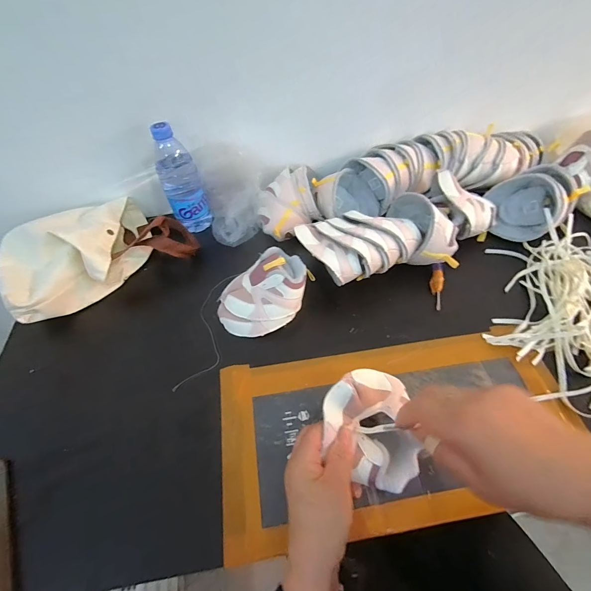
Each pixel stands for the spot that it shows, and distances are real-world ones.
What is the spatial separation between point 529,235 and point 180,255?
0.61 metres

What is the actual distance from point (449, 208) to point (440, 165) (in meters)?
0.10

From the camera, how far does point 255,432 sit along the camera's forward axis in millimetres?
402

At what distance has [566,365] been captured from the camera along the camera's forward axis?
42.3cm

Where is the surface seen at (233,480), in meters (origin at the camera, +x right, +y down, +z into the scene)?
(-0.072, 0.216, 0.373)

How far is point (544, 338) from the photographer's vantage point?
43.9cm

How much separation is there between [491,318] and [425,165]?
0.30 metres

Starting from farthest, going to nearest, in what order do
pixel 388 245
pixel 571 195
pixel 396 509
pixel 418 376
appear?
pixel 571 195 > pixel 388 245 > pixel 418 376 > pixel 396 509

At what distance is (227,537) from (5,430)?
343 millimetres

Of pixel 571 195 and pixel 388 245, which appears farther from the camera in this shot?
pixel 571 195

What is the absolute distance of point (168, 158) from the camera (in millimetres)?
541

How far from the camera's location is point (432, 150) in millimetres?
600

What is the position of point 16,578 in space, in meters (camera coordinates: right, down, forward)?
(-0.291, 0.295, 0.332)

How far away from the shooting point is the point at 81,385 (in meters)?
0.50

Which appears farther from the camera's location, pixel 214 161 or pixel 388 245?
pixel 214 161

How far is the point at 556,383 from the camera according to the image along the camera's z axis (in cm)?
41.4

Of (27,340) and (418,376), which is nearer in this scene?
(418,376)

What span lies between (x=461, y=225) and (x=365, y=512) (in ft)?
1.48

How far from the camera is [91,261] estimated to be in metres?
0.50

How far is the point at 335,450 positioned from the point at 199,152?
0.55m

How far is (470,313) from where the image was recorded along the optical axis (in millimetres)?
489

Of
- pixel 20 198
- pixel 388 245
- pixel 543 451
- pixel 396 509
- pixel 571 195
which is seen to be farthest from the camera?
pixel 20 198

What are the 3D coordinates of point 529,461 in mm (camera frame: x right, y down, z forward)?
(157, 111, 213)
